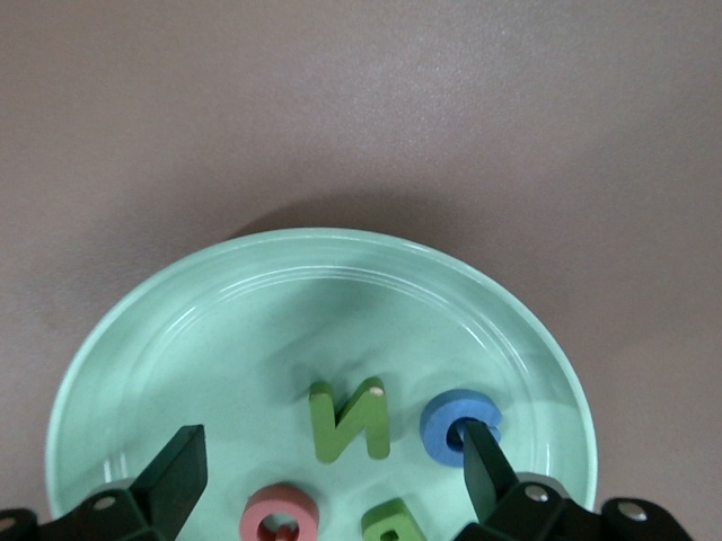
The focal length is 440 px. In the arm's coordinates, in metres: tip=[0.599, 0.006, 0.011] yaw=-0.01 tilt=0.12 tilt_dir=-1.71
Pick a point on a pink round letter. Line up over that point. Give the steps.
Pink round letter: at (279, 515)
Where the gripper would land: (336, 419)
Error right in the picture ≈ -0.027 m
Error up in the picture ≈ -0.049 m
Picture right, in the arm's axes = (cos(yaw), sin(yaw)) = (cos(-0.01), sin(-0.01)) = (1.000, -0.010)
Picture up, in the arm's axes = (-sin(yaw), cos(yaw)) = (0.010, 1.000)
Move = error right × picture right + error up × picture up = -0.027 × (1.000, -0.010) + (-0.049) × (0.010, 1.000) = (-0.027, -0.049) m
New position = tip + move = (0.599, 0.006) + (-0.027, -0.049) = (0.572, -0.043) m
Length of the move = √((-0.027)² + (-0.049)²) = 0.056 m
Already lined up (within 0.02 m)? 0.056 ≥ 0.02, so no
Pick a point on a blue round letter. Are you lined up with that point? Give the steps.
Blue round letter: at (451, 423)
Where the gripper would land: (336, 419)
Error right in the picture ≈ 0.045 m
Error up in the picture ≈ -0.003 m
Picture right, in the arm's axes = (cos(yaw), sin(yaw)) = (cos(-0.01), sin(-0.01)) = (1.000, -0.010)
Picture up, in the arm's axes = (-sin(yaw), cos(yaw)) = (0.010, 1.000)
Move = error right × picture right + error up × picture up = 0.045 × (1.000, -0.010) + (-0.003) × (0.010, 1.000) = (0.045, -0.003) m
New position = tip + move = (0.599, 0.006) + (0.045, -0.003) = (0.644, 0.003) m
Length of the move = √(0.045² + (-0.003)²) = 0.045 m
Lined up (within 0.02 m)? 0.045 ≥ 0.02, so no
